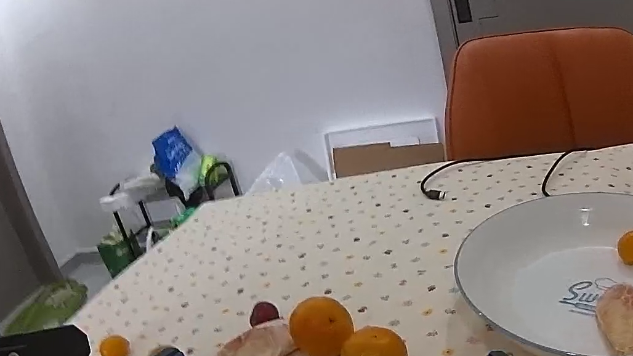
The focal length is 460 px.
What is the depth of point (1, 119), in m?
2.165
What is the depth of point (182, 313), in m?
0.416
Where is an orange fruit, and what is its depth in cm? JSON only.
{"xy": [320, 324], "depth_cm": 29.7}
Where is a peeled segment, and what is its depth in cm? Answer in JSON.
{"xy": [628, 318], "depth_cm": 23.1}
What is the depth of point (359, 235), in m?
0.474
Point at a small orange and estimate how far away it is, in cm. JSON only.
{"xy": [632, 246], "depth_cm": 29.4}
